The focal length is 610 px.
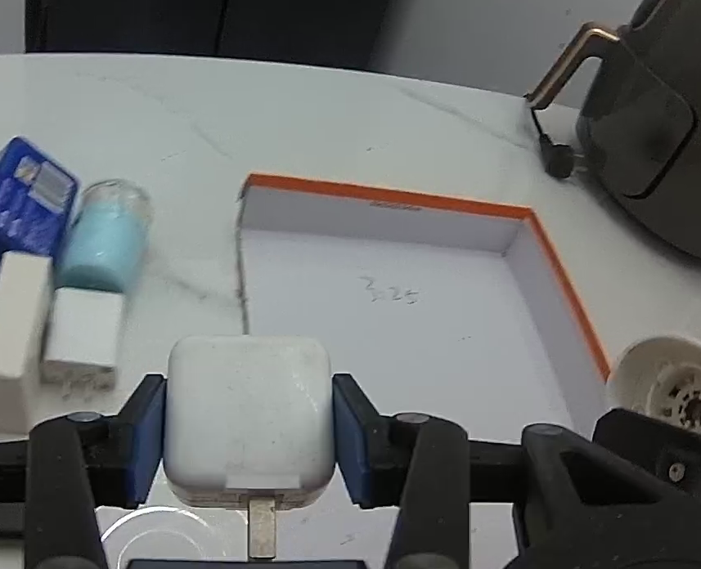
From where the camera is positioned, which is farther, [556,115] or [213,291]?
[556,115]

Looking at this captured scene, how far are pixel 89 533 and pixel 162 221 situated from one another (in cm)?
36.3

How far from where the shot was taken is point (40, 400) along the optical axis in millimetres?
289

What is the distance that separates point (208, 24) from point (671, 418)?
1.342 meters

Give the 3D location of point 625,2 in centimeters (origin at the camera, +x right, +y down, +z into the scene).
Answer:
(47.1, -44.8, 85.9)

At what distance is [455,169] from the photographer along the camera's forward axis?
56.8cm

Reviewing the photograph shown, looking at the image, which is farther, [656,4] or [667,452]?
[656,4]

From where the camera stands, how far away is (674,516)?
0.231 ft

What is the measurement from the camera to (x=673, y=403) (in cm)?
18.3

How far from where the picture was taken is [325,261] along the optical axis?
1.402ft

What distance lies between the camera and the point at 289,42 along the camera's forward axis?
4.571ft

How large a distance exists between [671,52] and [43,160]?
555mm

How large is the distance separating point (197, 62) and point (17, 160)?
275 mm

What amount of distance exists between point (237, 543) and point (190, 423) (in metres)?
0.185

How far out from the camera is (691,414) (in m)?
0.178

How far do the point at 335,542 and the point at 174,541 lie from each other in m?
0.082

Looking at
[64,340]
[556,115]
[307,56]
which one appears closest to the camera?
[64,340]

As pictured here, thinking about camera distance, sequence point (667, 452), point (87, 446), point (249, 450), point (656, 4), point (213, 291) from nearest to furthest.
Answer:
point (87, 446)
point (249, 450)
point (667, 452)
point (213, 291)
point (656, 4)

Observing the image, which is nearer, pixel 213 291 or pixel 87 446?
pixel 87 446

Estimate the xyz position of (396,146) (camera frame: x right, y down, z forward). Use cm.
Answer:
(4.4, -12.7, 56.0)

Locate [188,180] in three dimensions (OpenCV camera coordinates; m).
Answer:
(-0.121, -0.079, 0.444)

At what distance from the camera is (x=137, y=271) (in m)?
0.348

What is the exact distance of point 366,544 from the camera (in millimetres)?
301
